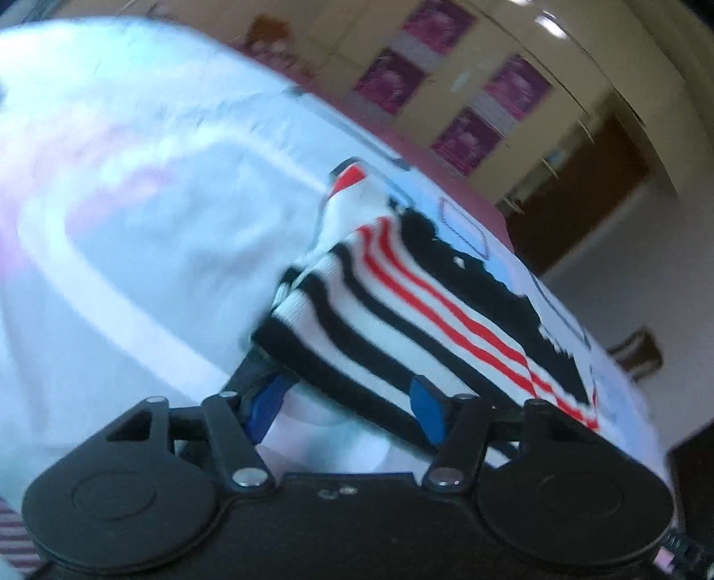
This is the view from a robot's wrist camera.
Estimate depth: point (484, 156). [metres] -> about 2.22 m
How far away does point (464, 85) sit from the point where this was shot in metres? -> about 1.91 m
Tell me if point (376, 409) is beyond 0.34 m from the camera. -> nope
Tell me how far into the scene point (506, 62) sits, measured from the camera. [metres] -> about 1.70 m
